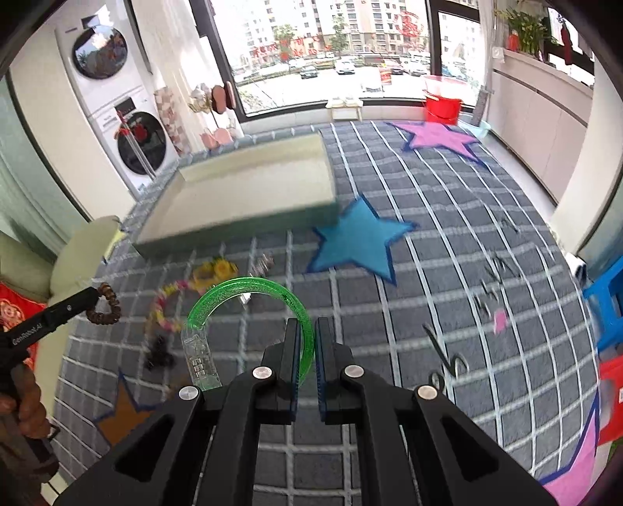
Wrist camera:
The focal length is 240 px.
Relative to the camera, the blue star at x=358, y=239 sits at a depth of 25.1 centimetres.
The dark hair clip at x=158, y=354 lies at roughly 20.4 centimetres from the camera.
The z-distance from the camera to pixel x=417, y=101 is 147.1 centimetres.
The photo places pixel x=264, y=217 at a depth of 25.5 centimetres.
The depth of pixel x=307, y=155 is 37.6 centimetres.
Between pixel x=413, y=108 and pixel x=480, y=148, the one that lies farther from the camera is pixel x=413, y=108.
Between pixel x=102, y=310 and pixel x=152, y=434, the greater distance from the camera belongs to pixel x=102, y=310.
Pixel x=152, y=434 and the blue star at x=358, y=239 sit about 24.2 centimetres from each other.
